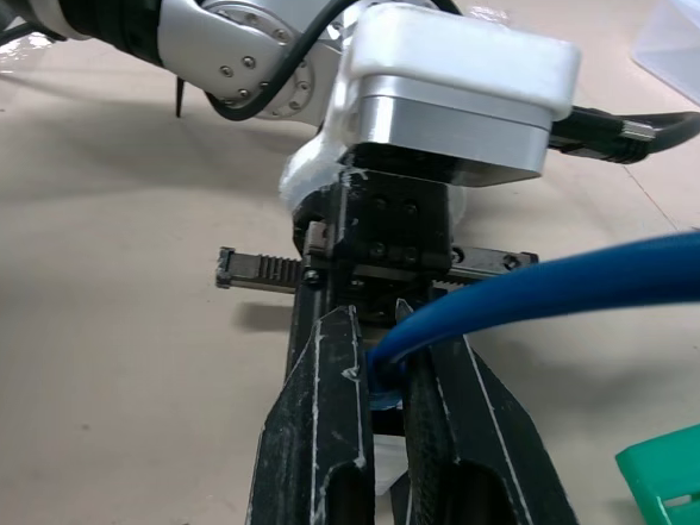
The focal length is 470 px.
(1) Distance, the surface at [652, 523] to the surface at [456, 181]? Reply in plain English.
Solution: About 9.8 cm.
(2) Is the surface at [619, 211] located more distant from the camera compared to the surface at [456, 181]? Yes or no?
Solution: Yes
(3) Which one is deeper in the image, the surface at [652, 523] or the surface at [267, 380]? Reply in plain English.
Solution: It's the surface at [267, 380].
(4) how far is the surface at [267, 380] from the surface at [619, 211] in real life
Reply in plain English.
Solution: ~19.1 cm
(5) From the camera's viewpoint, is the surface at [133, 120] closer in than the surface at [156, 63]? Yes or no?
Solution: No
